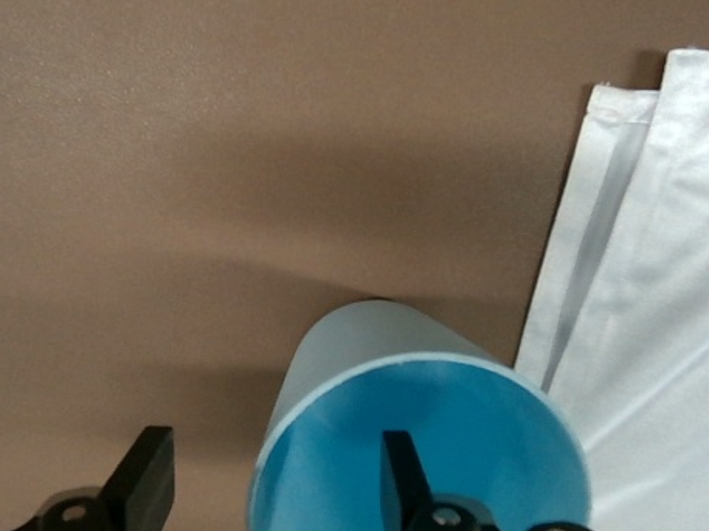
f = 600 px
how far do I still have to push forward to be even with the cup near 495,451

0.8 cm ahead.

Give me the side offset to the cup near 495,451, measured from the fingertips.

About 6.3 cm right.

